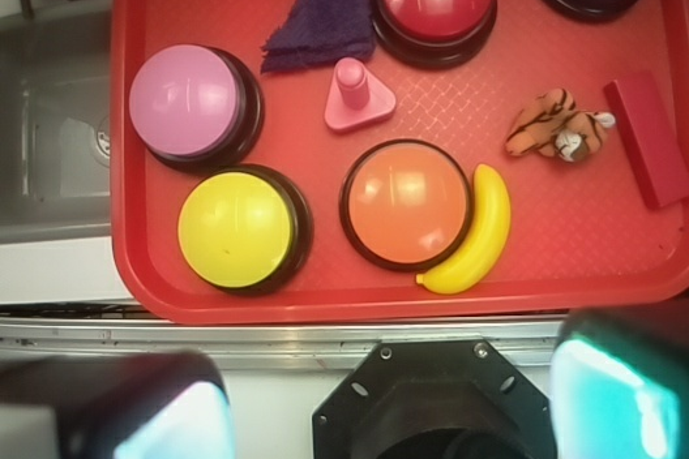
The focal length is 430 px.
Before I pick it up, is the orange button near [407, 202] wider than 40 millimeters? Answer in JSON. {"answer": true}
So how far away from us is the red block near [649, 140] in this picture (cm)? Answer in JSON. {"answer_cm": 28.2}
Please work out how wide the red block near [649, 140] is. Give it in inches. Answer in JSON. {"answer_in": 1.3}
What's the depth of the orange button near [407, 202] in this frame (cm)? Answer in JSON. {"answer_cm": 25.8}
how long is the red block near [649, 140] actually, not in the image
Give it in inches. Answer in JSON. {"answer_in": 3.5}
